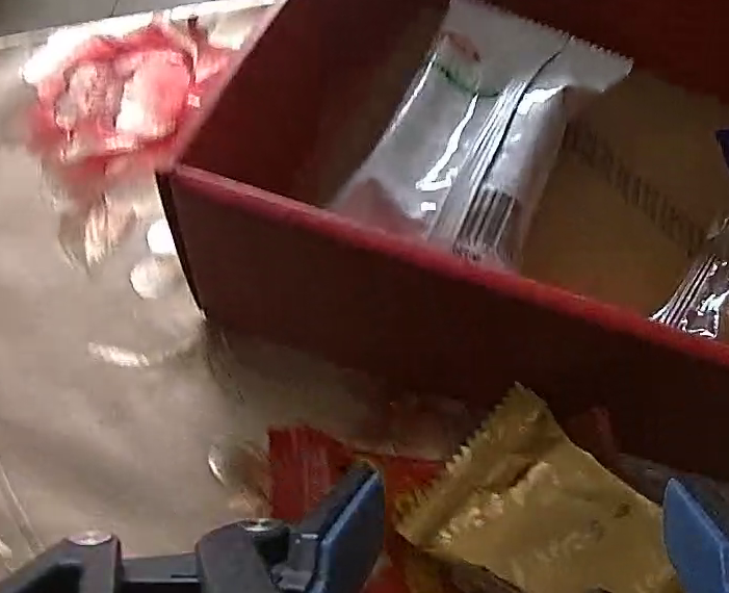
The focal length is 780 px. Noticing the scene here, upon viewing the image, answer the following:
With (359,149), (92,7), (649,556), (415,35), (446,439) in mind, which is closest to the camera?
(649,556)

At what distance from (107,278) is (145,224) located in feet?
0.077

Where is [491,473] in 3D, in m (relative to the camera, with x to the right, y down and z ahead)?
(0.031, 0.045, 0.189)

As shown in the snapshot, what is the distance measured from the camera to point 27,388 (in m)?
0.227

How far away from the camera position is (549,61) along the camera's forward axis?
0.851 feet

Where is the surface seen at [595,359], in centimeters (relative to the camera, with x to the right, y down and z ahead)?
(5.6, 1.5, 18.1)

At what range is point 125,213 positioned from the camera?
10.21 inches

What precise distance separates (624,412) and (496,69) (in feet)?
0.423

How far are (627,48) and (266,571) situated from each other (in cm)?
27.4

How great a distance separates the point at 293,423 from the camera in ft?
0.739

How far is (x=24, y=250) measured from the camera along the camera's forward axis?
25.1cm

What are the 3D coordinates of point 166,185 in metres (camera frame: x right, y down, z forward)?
(-0.049, -0.027, 0.186)

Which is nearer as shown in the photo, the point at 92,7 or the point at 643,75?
the point at 643,75

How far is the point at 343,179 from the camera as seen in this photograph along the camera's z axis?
0.880 ft

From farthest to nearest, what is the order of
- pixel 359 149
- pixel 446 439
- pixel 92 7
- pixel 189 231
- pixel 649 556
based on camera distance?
pixel 92 7
pixel 359 149
pixel 446 439
pixel 189 231
pixel 649 556

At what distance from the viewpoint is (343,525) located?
11.2 centimetres

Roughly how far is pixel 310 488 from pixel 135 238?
10.8cm

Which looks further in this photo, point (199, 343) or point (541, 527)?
point (199, 343)

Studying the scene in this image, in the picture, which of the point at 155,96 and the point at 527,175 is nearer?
the point at 527,175

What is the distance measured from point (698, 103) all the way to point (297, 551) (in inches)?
10.62

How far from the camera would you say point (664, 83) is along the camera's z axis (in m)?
0.301

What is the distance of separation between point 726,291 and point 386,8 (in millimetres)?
171

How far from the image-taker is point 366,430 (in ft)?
0.739
